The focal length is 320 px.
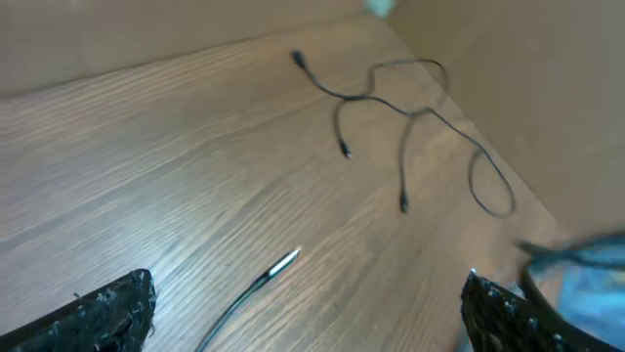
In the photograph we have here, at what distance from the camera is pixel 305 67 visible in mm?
639

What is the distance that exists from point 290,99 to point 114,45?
27.8cm

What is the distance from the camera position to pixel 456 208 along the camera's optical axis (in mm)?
655

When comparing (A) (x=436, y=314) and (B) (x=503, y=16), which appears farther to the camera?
(B) (x=503, y=16)

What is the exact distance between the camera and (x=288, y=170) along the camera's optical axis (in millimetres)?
510

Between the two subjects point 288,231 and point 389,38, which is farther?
point 389,38

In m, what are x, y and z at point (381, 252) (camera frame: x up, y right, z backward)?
(-0.125, 0.111, -0.518)

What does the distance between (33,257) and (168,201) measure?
0.140 m

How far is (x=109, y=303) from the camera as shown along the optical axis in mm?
74

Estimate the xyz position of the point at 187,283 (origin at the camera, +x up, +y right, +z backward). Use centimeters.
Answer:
(-12.6, -14.8, -37.3)

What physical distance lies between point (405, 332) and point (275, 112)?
0.407m

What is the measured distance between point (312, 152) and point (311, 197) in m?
0.087

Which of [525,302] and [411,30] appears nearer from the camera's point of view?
[525,302]

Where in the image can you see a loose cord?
[256, 284]

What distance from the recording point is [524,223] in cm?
74.5

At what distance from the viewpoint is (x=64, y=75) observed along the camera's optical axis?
0.404m

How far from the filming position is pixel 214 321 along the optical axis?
14.46 inches

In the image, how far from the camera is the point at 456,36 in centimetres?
78.2
